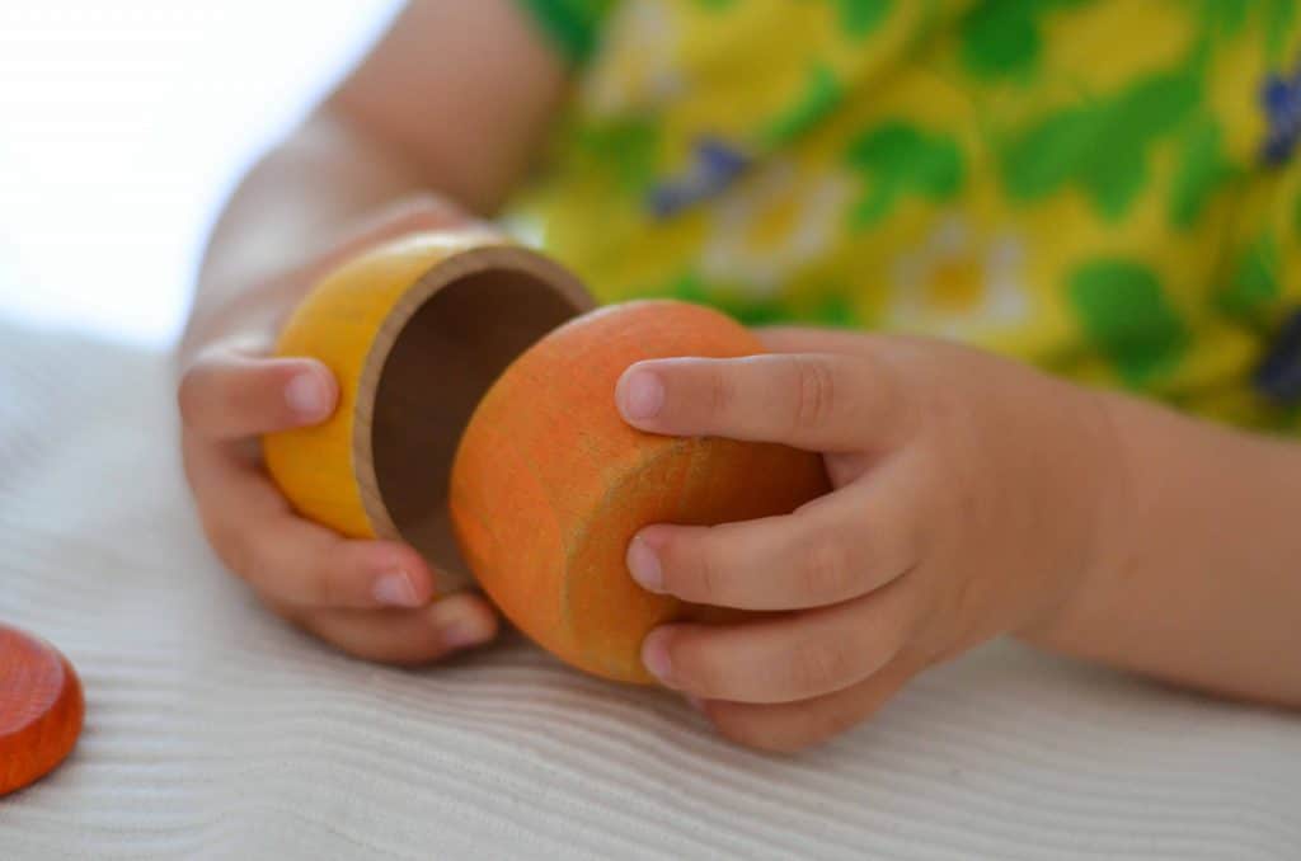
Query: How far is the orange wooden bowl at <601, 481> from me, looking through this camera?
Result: 30.5 cm
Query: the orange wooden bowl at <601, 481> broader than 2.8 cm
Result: Yes
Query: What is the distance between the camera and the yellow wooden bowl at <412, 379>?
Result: 37.7 cm
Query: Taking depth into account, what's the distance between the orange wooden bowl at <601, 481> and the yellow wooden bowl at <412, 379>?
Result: 8.4 cm
